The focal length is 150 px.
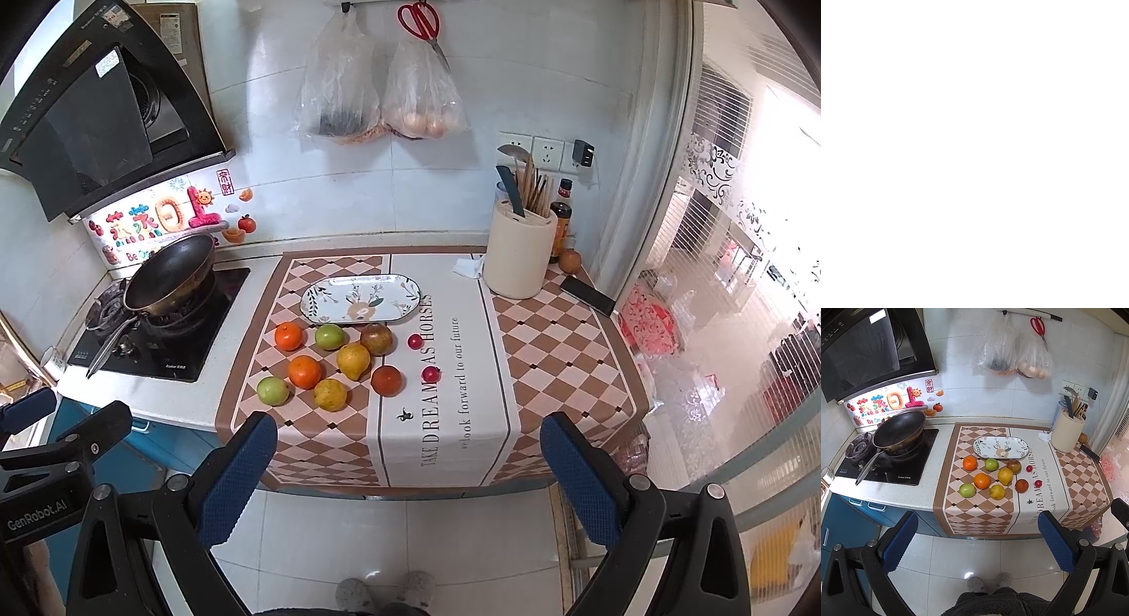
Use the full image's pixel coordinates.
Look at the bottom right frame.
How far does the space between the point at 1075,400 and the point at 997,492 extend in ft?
1.95

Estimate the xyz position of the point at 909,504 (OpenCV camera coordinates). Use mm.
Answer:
(-267, 168, 532)

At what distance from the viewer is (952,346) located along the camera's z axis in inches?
21.20

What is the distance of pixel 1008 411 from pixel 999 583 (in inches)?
47.78

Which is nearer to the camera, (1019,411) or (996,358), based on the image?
(996,358)

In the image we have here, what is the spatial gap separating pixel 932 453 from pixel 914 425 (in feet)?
0.66

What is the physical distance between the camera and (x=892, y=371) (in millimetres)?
431

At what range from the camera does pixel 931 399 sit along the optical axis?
0.78 m

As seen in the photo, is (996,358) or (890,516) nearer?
(996,358)

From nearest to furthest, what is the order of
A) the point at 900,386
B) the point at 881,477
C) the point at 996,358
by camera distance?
the point at 996,358, the point at 881,477, the point at 900,386

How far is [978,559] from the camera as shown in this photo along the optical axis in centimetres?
99.5

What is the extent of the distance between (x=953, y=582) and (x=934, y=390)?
4.536 ft

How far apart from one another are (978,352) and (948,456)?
1.675 ft

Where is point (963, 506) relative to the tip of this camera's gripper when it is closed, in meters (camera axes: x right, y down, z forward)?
(-0.047, 0.126, 0.395)

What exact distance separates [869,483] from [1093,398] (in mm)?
1329

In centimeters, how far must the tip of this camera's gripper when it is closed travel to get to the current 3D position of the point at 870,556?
9.9

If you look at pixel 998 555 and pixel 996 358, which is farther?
pixel 998 555

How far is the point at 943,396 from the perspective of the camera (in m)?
0.76

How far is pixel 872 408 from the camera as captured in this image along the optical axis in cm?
79.2

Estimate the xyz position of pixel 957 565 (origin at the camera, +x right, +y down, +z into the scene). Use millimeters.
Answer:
(-152, 848, 962)

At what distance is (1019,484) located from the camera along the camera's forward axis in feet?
1.75

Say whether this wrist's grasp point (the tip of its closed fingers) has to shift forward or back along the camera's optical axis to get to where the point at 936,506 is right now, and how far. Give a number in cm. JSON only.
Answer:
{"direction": "forward", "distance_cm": 39.6}

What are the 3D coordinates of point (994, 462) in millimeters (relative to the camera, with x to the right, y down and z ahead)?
(84, 1, 607)

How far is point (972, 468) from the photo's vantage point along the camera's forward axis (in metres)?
0.62

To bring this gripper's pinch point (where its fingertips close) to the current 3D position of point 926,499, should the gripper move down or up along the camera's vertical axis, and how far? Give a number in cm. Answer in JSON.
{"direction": "down", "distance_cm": 10.8}

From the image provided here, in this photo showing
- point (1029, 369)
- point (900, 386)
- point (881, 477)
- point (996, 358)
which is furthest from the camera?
point (900, 386)

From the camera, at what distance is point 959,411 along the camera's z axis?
2.738 feet
